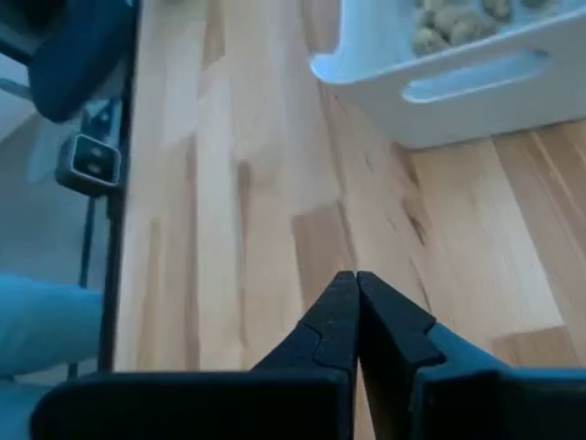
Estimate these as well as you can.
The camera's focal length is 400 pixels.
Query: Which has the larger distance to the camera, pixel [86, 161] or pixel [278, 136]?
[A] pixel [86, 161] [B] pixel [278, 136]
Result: A
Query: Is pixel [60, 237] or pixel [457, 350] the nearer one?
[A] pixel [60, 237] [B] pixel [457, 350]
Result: B
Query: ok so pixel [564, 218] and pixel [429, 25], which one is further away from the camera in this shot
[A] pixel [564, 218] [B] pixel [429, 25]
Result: B
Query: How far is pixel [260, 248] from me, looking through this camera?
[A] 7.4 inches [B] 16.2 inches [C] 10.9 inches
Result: C
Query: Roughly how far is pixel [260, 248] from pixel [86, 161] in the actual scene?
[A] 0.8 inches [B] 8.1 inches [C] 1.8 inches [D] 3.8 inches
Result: B
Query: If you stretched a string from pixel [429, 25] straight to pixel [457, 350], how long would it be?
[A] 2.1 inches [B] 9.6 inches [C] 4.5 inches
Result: B
